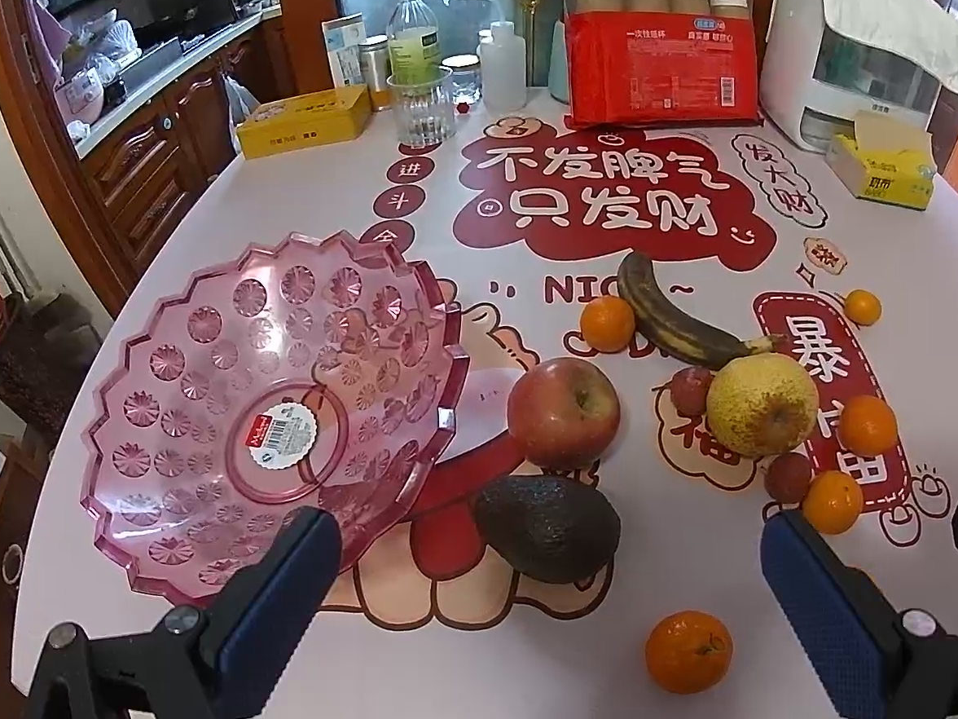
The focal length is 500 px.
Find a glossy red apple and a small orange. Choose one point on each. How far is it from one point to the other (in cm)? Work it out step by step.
Glossy red apple: at (563, 412), depth ≈ 27.2 cm
Small orange: at (608, 323), depth ≈ 34.4 cm
Offset in the image plane ≈ 6.5 cm
Depth offset = 34.4 − 27.2 = 7.2 cm
Straight-line distance = √(offset in the image plane² + depth offset²) = √(6.5² + 7.2²) = 9.7 cm
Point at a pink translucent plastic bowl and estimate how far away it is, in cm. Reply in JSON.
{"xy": [254, 407], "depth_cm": 32.6}
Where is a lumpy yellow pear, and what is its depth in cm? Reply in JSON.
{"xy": [762, 405], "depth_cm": 26.9}
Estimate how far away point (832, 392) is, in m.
0.35
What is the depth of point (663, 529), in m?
0.28
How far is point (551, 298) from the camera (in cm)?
40.0
